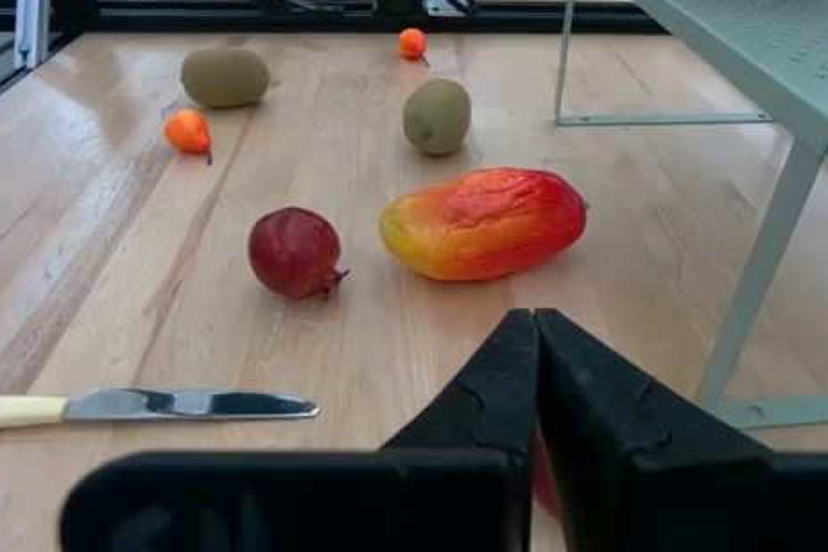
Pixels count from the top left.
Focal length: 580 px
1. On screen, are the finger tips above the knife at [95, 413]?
Yes
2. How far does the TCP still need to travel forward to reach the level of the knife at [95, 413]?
About 11.4 centimetres
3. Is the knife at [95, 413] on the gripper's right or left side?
Left
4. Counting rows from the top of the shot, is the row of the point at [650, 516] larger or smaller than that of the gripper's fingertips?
Larger
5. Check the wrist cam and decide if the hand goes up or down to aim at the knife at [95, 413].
Down
